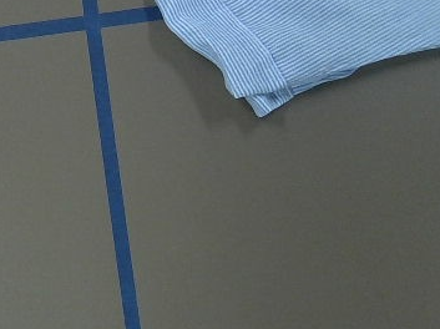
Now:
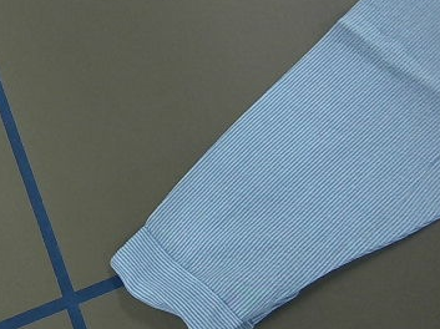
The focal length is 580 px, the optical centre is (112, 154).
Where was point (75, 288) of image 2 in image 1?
[100, 10]
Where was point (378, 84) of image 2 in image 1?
out of view
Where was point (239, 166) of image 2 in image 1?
out of view
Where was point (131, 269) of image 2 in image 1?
[174, 0]
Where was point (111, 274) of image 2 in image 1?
[147, 4]
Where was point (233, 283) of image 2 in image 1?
[287, 42]
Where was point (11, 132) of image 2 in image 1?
out of view
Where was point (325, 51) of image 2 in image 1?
out of view
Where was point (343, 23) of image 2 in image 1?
out of view
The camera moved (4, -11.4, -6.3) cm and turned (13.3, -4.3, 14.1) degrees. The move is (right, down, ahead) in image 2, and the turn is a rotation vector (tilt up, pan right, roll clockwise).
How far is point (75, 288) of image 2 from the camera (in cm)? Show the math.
In image 1: (100, 10)
Lens distortion: small
With the camera's turn undone = (100, 10) rotated by (-13.3, 4.3, -14.1) degrees = (126, 148)
Parallax in y = 148 - 288 = -140 px
Pixels from centre = 148 - 154 = -6 px
Depth = (focal length · move down - pixels from centre · move ahead) / parallax = (580 · (-11.4) - (-6) · (-6.3)) / (-140) = (-6612 - 37.8) / (-140) = -6649.8 / (-140) = 47.5 cm
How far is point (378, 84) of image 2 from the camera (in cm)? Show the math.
In image 1: out of view, so can't triangulate
Estimated depth ≈ 48.1 cm
